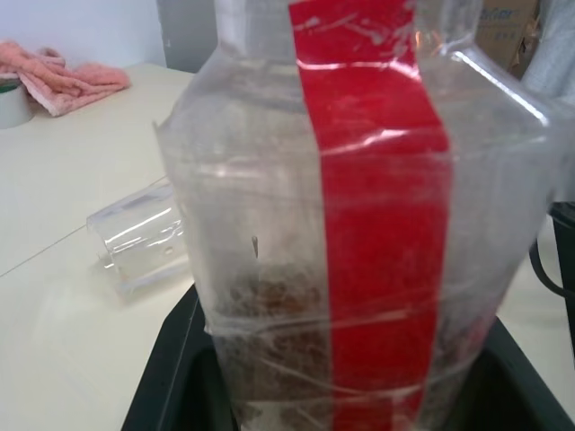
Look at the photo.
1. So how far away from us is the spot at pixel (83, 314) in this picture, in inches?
roughly 10.0 inches
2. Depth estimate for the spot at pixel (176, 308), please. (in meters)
roughly 0.077 meters
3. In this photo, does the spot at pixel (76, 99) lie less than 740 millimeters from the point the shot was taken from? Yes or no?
yes
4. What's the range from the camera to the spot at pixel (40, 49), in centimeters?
roughly 58.6 centimeters
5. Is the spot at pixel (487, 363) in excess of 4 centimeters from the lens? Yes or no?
yes
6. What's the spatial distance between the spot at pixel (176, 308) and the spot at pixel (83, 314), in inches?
roughly 8.7 inches
